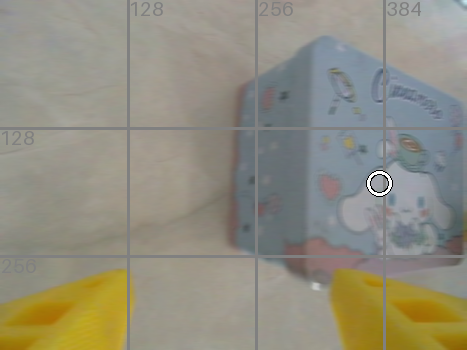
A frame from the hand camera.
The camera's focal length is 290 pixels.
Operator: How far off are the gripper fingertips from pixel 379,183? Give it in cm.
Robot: 11.8
